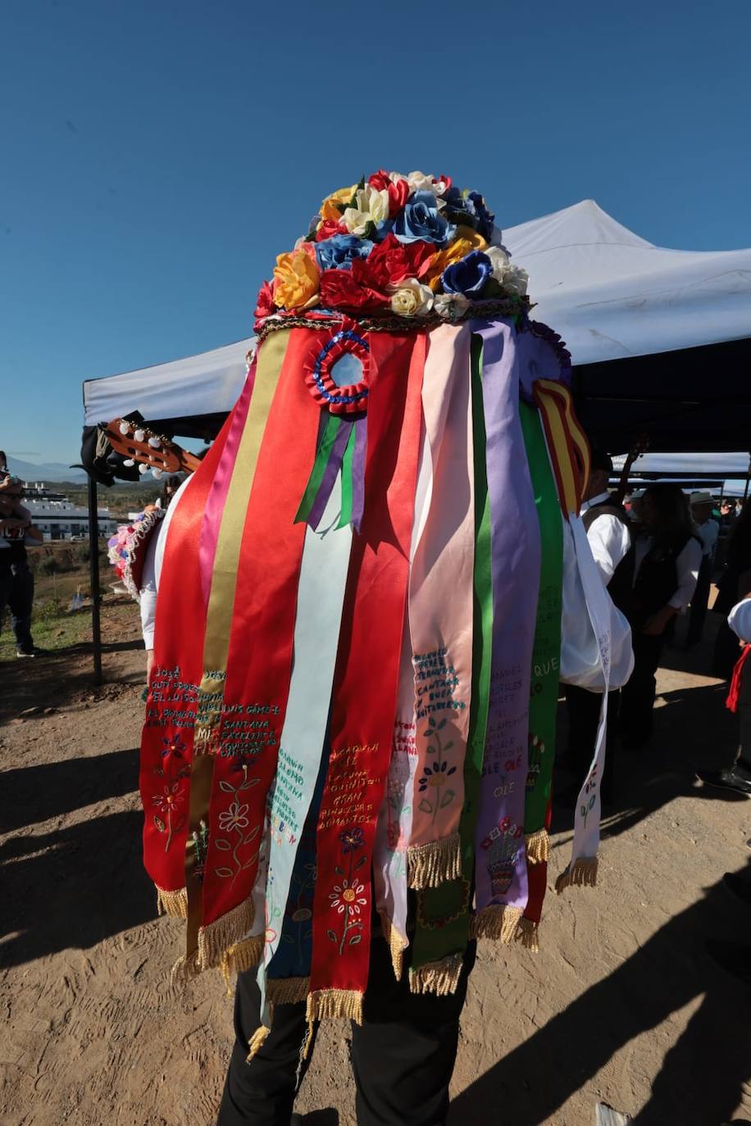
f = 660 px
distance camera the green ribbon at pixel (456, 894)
934 millimeters

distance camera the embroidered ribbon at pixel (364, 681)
888 millimeters

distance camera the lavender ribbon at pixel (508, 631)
906 millimeters

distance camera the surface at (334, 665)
880 millimeters

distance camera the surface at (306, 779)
902 millimeters

